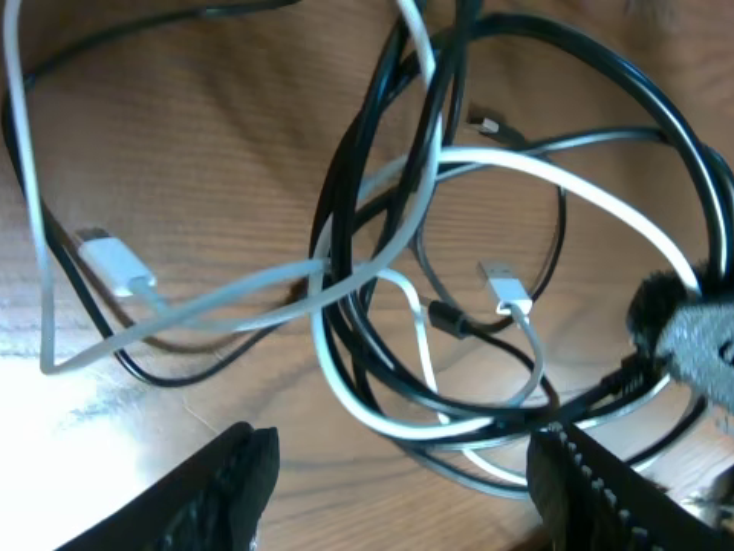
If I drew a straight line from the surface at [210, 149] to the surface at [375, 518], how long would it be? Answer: Approx. 22.1 cm
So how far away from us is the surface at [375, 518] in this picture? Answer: Approx. 29.0 cm
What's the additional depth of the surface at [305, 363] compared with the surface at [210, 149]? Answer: Approx. 4.3 cm
